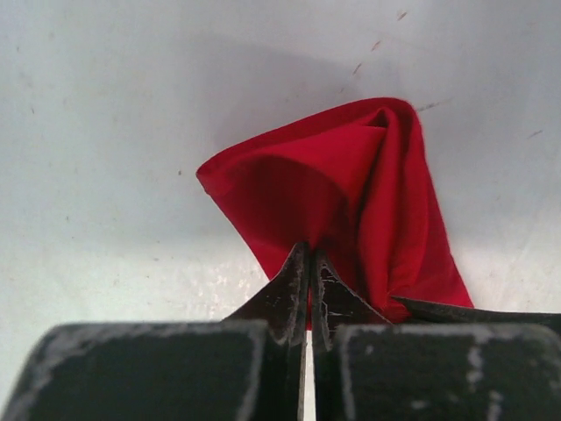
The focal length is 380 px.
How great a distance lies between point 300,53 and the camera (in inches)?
5.60

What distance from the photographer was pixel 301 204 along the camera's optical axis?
144mm

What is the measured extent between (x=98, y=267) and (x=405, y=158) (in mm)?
132

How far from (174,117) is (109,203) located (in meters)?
0.042

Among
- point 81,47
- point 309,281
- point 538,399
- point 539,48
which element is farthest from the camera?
point 539,48

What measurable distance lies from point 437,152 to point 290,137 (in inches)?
2.66

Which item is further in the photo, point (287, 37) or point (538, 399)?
point (287, 37)

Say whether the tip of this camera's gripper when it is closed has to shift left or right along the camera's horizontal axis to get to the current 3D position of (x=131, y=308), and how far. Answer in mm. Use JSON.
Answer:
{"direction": "left", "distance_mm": 74}

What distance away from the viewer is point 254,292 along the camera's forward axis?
0.556 feet

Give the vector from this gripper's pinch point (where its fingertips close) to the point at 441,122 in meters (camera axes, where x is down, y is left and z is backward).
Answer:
(-0.057, -0.058, -0.010)

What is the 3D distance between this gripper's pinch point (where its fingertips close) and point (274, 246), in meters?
0.016

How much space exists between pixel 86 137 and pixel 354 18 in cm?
10.8

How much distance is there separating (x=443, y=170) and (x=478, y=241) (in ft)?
0.146

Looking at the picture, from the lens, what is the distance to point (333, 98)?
149 mm

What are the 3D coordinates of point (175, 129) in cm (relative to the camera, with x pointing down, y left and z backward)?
(-3.0, 3.8, -14.4)

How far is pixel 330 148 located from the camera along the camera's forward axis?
0.143 metres

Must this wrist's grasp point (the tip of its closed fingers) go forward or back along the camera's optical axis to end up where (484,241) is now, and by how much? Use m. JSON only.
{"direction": "forward", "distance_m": 0.032}

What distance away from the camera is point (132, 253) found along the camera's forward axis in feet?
0.512

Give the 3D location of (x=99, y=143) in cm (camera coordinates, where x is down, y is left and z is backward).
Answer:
(-2.4, 6.5, -14.2)

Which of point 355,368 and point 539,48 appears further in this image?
point 539,48

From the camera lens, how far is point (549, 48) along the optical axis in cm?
15.6

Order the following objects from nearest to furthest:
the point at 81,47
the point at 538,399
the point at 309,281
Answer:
1. the point at 538,399
2. the point at 309,281
3. the point at 81,47

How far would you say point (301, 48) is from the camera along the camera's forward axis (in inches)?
5.58

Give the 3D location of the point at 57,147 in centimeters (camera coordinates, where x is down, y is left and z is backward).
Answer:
(-2.2, 7.8, -14.0)

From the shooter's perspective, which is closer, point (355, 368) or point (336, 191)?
point (355, 368)

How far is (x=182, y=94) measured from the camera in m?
0.141

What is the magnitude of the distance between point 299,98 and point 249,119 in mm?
21
